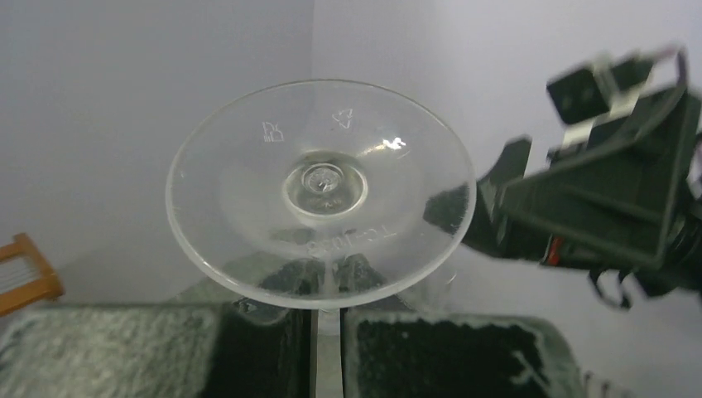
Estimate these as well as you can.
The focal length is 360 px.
### In this picture, how far from the camera is the spot at column 600, row 336? Reply in plain English.
In this image, the depth of the spot at column 600, row 336 is roughly 623 mm.

### In this picture, how far from the camera is the spot at column 485, row 61? Reply in plain English.
In this image, the depth of the spot at column 485, row 61 is roughly 572 mm.

### In this picture, how far from the camera is the spot at column 262, row 189? Reply in plain English.
In this image, the depth of the spot at column 262, row 189 is roughly 113 mm.

